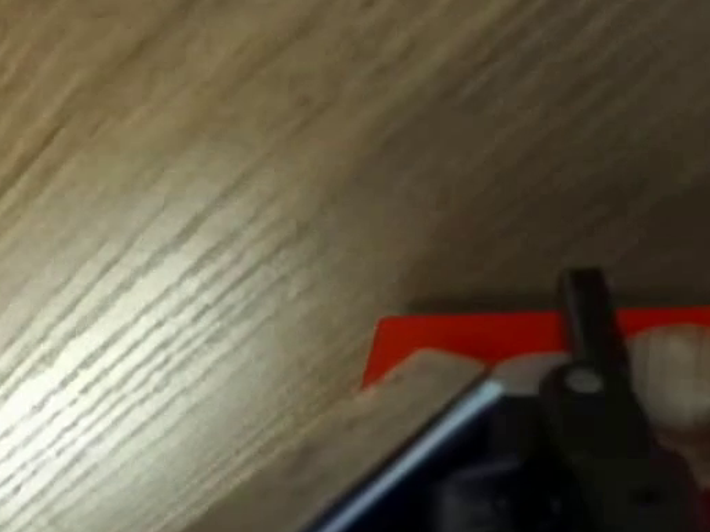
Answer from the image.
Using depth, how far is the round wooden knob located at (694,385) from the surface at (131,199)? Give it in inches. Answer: 5.0 inches
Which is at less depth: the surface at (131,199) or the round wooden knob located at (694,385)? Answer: the round wooden knob located at (694,385)
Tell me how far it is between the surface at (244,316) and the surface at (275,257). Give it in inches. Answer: 0.7 inches
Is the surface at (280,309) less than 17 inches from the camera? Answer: yes
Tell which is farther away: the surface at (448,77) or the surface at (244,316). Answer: the surface at (244,316)
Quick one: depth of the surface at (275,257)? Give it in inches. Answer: 8.9 inches
